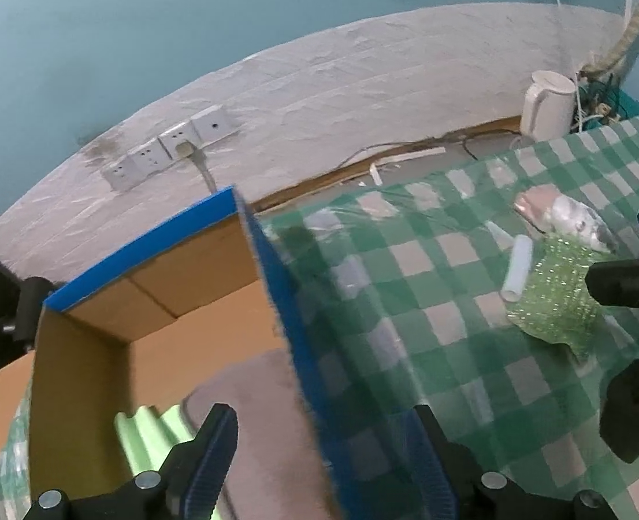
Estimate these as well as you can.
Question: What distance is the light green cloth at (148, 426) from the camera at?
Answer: Depth: 270 millimetres.

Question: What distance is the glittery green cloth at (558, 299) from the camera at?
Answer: Depth: 248 millimetres.

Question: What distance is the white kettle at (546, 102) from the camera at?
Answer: Depth: 675 millimetres.

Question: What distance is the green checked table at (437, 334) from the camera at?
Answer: Depth: 256 millimetres.

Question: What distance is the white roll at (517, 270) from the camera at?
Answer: Depth: 274 millimetres.

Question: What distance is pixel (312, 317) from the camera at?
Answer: Depth: 298 millimetres.

